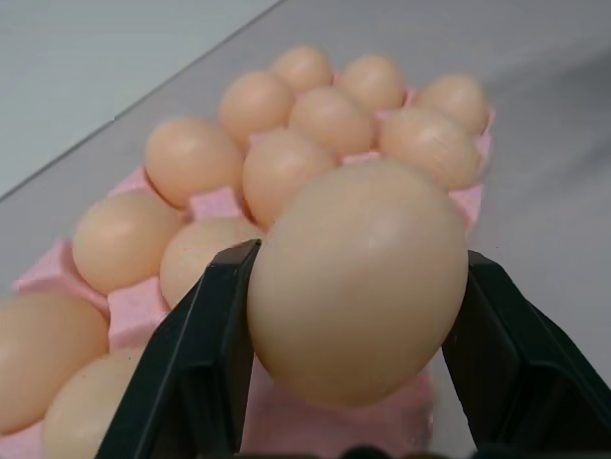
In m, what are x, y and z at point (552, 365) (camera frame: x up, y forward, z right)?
(-0.022, 0.061, 0.039)

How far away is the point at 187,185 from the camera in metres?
0.150

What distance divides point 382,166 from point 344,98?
0.106 m

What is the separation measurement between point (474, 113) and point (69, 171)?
0.688 feet

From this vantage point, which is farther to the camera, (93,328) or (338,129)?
(338,129)

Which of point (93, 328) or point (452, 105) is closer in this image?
point (93, 328)

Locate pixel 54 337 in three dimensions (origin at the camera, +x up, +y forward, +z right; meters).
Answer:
(-0.030, 0.106, -0.069)

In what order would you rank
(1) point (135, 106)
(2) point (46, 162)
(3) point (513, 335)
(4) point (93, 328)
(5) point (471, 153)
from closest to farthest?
1. (3) point (513, 335)
2. (4) point (93, 328)
3. (5) point (471, 153)
4. (2) point (46, 162)
5. (1) point (135, 106)

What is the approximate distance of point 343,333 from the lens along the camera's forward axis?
0.067m

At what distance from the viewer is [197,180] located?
0.492 feet

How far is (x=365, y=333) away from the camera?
0.219 feet

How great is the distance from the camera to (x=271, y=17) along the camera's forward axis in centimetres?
36.4

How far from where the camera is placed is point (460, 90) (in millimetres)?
191

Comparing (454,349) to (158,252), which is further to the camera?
(158,252)

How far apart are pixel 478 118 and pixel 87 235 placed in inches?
6.92

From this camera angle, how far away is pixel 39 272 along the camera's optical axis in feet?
0.424

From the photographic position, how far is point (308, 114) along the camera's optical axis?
16.4cm

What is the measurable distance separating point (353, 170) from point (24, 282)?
0.116 metres

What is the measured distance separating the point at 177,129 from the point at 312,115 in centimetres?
5.5

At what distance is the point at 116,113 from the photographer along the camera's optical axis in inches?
9.74

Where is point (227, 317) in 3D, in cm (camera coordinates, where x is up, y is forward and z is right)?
(-1.5, 6.6, -1.3)

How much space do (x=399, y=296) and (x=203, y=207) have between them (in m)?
0.094

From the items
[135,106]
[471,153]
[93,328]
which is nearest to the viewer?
[93,328]
